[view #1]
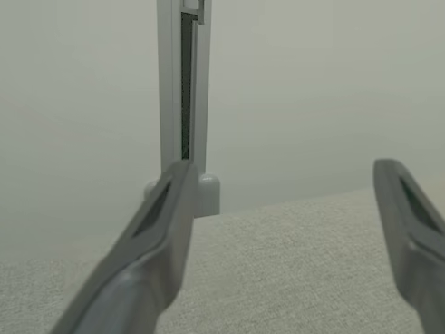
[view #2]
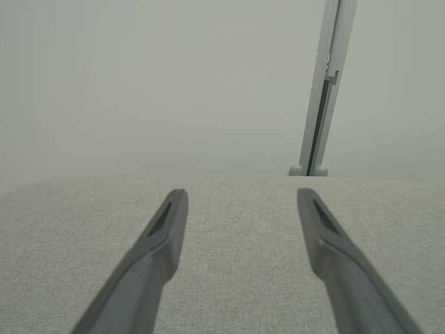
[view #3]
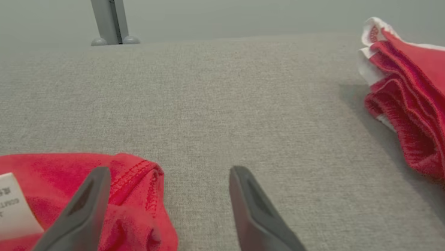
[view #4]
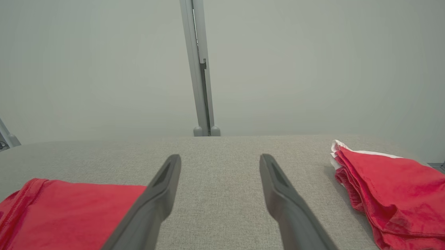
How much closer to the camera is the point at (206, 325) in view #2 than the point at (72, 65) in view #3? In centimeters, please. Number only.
8.4
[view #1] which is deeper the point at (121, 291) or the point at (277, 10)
point at (277, 10)
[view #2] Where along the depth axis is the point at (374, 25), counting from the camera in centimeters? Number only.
63.0
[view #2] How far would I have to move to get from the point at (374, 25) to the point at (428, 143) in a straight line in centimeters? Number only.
38.5
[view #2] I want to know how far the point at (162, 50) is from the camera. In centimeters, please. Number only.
68.3
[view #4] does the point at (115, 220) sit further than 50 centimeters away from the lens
No
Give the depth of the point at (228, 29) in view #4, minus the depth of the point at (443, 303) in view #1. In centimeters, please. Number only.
59.3
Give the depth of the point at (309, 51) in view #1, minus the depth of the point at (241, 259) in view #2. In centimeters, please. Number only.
39.1
